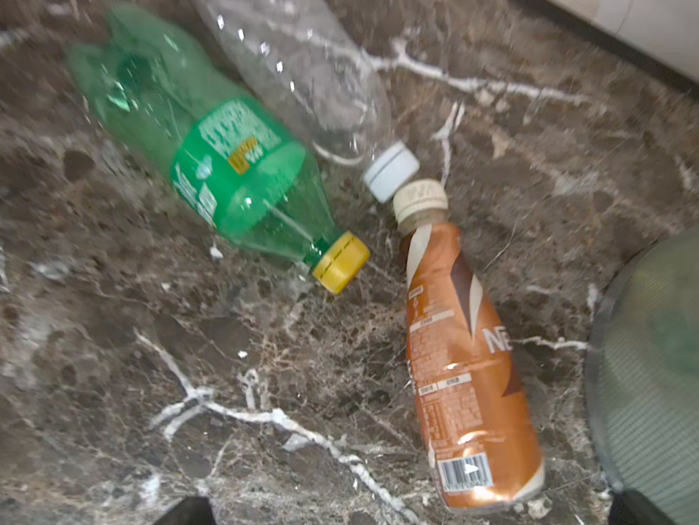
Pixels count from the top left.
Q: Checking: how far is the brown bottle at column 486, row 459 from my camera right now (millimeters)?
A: 190 mm.
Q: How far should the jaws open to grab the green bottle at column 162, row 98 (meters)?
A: 0.055 m.
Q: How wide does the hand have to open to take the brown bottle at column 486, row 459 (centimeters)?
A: 5.3 cm.
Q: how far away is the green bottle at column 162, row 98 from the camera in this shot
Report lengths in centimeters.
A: 18.6 cm.
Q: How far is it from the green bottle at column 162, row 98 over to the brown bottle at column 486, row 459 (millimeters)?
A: 215 mm.
